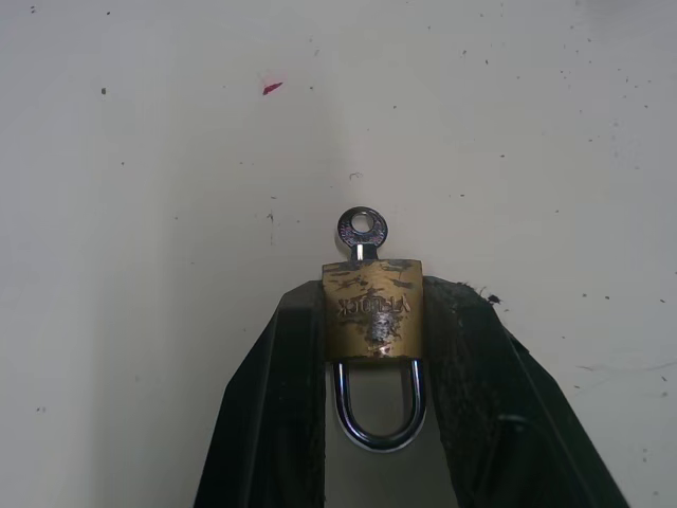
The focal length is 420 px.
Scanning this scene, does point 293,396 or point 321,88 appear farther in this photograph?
point 321,88

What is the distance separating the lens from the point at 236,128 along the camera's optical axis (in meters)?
0.124

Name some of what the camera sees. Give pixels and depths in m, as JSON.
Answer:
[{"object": "brass padlock", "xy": [372, 307], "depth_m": 0.089}, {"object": "small silver key", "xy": [362, 227], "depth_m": 0.109}]

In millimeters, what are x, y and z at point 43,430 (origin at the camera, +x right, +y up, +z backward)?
(-70, -42, -98)

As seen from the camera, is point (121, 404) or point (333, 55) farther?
point (333, 55)

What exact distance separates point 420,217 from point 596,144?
0.055 meters

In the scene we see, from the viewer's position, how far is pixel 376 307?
8.9 centimetres

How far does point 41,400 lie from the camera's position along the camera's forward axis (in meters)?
0.101

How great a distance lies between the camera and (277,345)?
0.071 metres

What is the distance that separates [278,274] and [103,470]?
0.061m

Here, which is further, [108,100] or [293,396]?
[108,100]

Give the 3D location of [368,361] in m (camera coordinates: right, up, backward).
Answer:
(0.007, -0.023, -0.089)

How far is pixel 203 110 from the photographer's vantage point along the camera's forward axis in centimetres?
12.7

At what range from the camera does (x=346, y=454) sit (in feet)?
0.302

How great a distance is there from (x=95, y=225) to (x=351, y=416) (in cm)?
8.7

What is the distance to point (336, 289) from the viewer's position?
0.092m

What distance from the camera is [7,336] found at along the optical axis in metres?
0.107

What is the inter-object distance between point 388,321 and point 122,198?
0.276 feet
